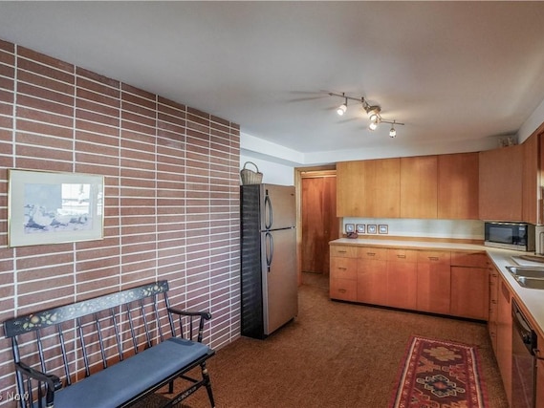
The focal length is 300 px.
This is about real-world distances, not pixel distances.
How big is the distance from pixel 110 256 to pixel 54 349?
23.6 inches

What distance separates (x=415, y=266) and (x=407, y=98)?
235cm

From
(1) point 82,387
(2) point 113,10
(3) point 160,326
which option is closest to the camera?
(2) point 113,10

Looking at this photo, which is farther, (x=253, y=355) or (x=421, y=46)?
(x=253, y=355)

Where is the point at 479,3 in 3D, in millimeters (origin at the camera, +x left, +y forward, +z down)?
(-874, 1246, -844)

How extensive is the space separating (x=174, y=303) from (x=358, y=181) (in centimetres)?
315

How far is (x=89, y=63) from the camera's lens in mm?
1930

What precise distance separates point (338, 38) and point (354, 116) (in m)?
1.42

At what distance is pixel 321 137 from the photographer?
12.6 feet

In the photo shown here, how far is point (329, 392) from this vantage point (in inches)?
91.7

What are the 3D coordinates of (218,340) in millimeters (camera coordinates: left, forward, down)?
(536, 3083, 1381)

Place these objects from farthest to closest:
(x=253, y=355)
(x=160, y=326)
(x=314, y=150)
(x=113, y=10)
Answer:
(x=314, y=150), (x=253, y=355), (x=160, y=326), (x=113, y=10)

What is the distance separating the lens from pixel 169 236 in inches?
101

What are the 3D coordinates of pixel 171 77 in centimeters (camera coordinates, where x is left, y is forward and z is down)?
(69, 213, -87)

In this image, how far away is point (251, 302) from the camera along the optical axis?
330 centimetres

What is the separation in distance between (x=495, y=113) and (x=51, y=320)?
150 inches

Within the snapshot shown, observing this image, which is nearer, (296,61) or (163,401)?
(296,61)

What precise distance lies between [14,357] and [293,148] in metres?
3.82

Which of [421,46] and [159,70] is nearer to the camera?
[421,46]

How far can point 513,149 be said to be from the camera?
3172 millimetres

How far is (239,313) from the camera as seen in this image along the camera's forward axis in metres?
3.37

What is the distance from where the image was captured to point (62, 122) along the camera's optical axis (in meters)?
1.89

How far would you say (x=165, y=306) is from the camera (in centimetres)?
249
